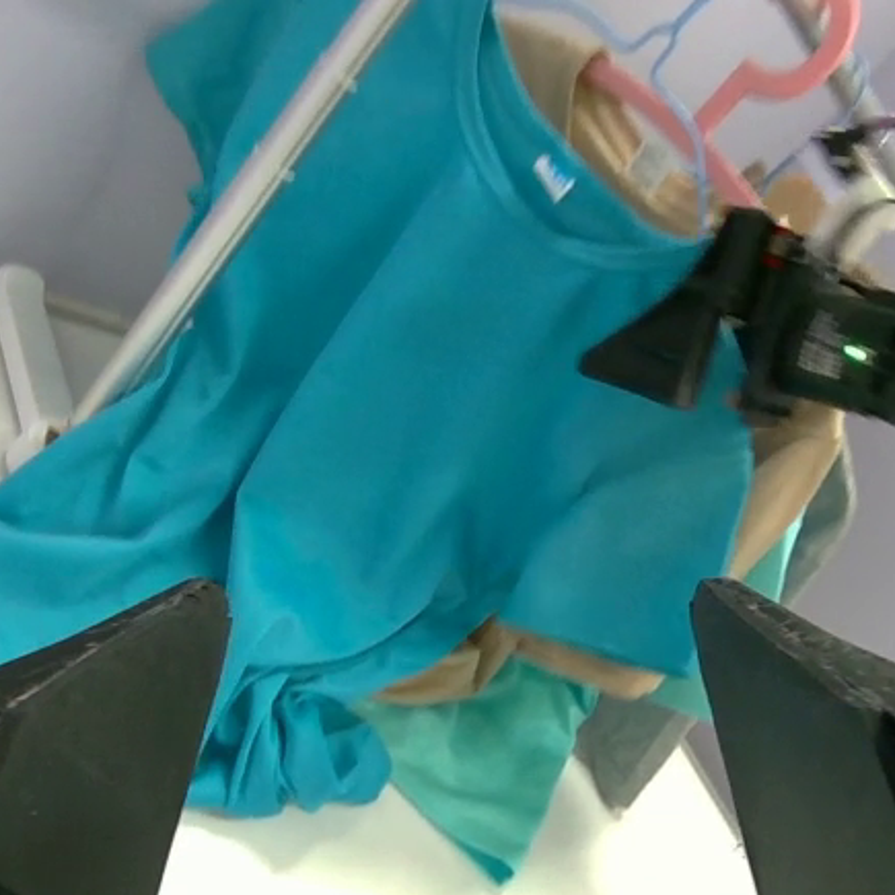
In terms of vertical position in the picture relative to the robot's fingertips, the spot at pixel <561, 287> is further up.
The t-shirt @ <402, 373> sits 19.7 inches from the camera.
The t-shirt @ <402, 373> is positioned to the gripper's left.
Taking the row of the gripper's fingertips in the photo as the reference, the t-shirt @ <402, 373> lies above it.
